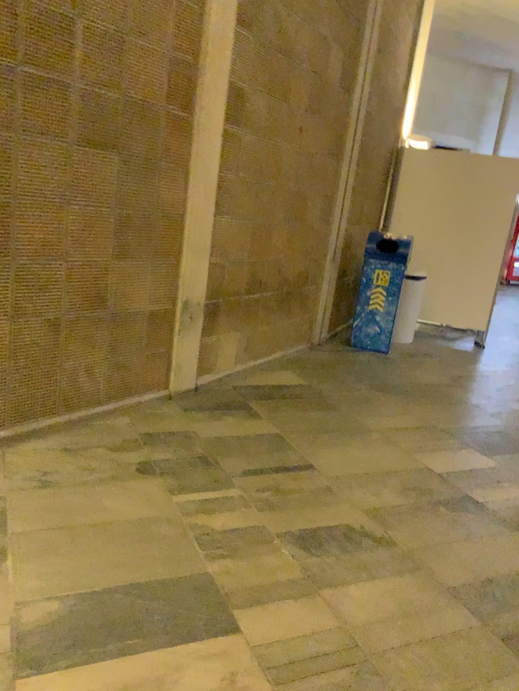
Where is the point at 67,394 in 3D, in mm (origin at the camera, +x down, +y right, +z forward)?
(276, -937, 2812)

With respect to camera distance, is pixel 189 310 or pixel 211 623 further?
pixel 189 310

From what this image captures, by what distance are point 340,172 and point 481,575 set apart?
11.5 ft

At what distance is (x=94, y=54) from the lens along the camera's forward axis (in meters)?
2.46

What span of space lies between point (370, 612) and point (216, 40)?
2.72 m

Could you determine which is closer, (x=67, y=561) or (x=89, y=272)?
(x=67, y=561)

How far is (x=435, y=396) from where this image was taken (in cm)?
408

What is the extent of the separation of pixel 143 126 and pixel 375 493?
6.68 feet

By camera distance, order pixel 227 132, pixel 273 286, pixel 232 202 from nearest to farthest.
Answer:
pixel 227 132, pixel 232 202, pixel 273 286

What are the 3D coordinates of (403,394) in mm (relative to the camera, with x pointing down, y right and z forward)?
(397, 1018, 4043)

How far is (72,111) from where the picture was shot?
8.02ft

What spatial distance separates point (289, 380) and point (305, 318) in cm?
97

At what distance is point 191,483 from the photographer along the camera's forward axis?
244 cm

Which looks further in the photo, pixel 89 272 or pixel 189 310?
pixel 189 310

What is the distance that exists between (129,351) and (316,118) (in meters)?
2.28

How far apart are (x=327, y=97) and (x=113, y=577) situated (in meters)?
3.65

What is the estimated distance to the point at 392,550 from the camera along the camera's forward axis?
2.14 metres

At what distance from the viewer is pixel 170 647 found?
1550 millimetres

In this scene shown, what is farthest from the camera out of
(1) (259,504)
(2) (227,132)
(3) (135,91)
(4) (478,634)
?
(2) (227,132)

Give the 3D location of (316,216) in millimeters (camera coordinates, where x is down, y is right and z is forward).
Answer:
(-970, 459, 4551)

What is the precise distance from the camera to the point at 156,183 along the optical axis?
2920 mm

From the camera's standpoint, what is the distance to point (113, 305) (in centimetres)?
290

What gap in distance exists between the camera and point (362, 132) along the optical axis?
197 inches
